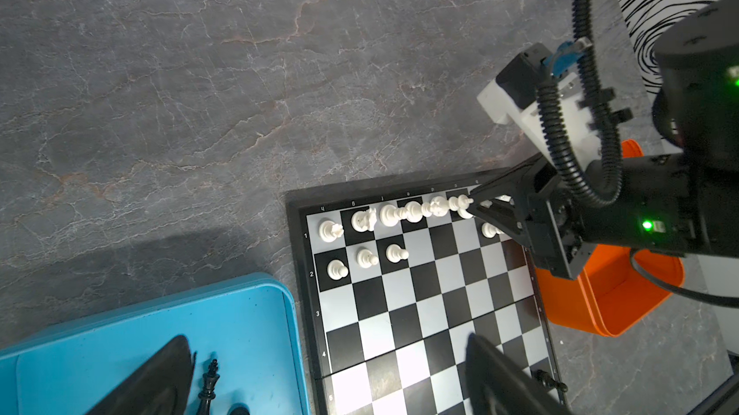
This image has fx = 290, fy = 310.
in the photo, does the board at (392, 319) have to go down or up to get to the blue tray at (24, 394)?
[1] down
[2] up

[1]

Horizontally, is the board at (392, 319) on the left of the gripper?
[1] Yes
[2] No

[2]

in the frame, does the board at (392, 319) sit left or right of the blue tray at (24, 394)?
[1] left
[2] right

[2]

